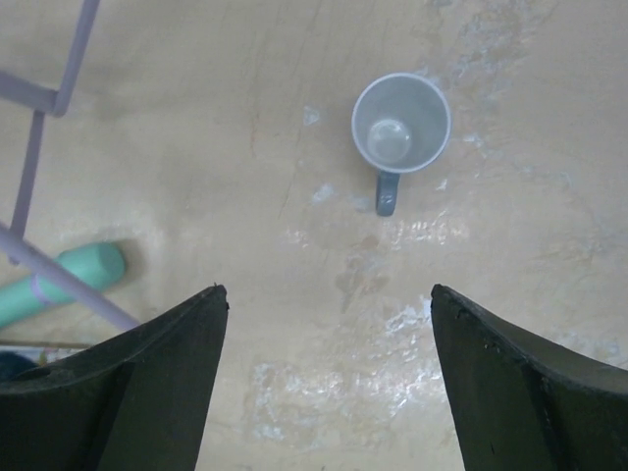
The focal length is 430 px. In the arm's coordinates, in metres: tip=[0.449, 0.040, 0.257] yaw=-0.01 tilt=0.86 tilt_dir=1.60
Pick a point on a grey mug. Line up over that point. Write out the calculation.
Grey mug: at (399, 123)
Spot straight below the gripper: (339, 281)
Offset right in the picture ~ 0.054 m
Offset up in the picture ~ 0.140 m
Picture right, in the arm's axes = (cos(yaw), sin(yaw)) = (cos(-0.01), sin(-0.01)) = (1.000, -0.010)
Picture up, in the arm's axes = (-sin(yaw), cos(yaw)) = (0.010, 1.000)
Move = offset right * picture right + offset up * picture up = 0.054 * (1.000, -0.010) + 0.140 * (0.010, 1.000) = (0.055, 0.139) m
Goal = tip + move = (0.449, 0.040) + (0.055, 0.139) = (0.504, 0.179) m
Length of the move = sqrt(0.055**2 + 0.139**2) = 0.149 m
Lined up before moving (within 0.02 m)? 0.149 >= 0.02, so no
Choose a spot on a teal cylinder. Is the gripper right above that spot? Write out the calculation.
Teal cylinder: at (14, 299)
Spot straight below the gripper: (339, 281)
Offset right in the picture ~ -0.280 m
Offset up in the picture ~ -0.016 m
Picture right, in the arm's axes = (cos(yaw), sin(yaw)) = (cos(-0.01), sin(-0.01)) = (1.000, -0.010)
Picture up, in the arm's axes = (-sin(yaw), cos(yaw)) = (0.010, 1.000)
Move = offset right * picture right + offset up * picture up = -0.280 * (1.000, -0.010) + (-0.016) * (0.010, 1.000) = (-0.280, -0.013) m
Goal = tip + move = (0.449, 0.040) + (-0.280, -0.013) = (0.169, 0.027) m
Length of the move = sqrt((-0.280)**2 + (-0.013)**2) = 0.280 m
Lined up (within 0.02 m)? 0.280 >= 0.02, so no
